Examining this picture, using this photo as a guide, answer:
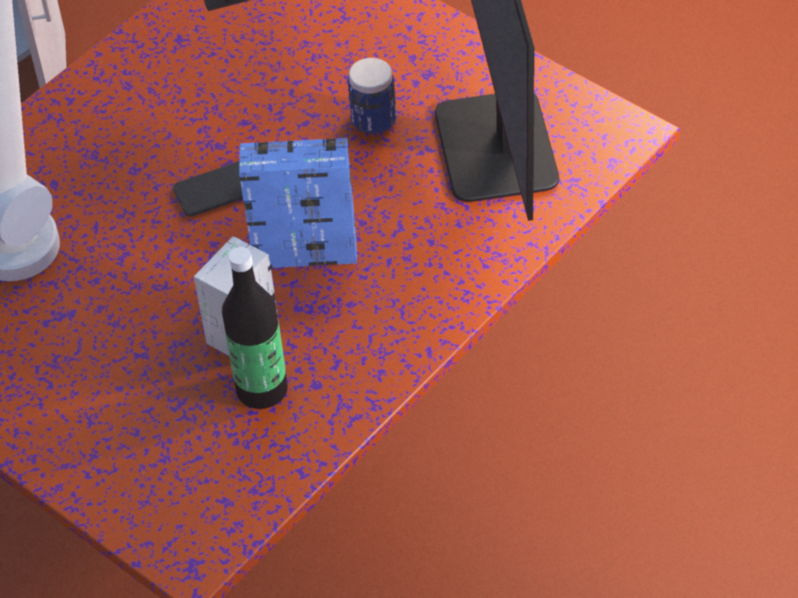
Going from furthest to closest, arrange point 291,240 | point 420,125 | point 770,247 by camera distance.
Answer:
point 770,247 > point 420,125 > point 291,240

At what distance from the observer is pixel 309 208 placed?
303.3 centimetres

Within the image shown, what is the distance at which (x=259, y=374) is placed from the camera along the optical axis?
9.538 feet

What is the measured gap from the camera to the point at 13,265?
311.9 cm

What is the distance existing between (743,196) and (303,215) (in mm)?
1281

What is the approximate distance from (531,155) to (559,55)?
1456 mm

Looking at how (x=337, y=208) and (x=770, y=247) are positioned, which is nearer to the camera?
(x=337, y=208)

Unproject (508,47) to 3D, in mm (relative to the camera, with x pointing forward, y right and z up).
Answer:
(2916, 156, 358)

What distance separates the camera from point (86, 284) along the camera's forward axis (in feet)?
10.282

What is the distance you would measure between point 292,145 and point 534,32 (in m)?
1.458

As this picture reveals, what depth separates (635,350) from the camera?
3.800 metres

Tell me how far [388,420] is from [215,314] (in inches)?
11.59

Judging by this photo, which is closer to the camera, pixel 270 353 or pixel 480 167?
pixel 270 353

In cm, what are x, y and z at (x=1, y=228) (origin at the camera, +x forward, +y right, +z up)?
(303.9, -58.9, 10.5)

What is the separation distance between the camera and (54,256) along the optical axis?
10.371 ft

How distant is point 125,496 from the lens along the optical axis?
2886 mm

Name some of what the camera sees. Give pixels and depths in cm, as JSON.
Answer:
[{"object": "phone", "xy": [210, 190], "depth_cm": 323.4}, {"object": "bottle", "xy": [253, 336], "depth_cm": 283.9}]

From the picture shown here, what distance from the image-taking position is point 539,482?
11.898ft
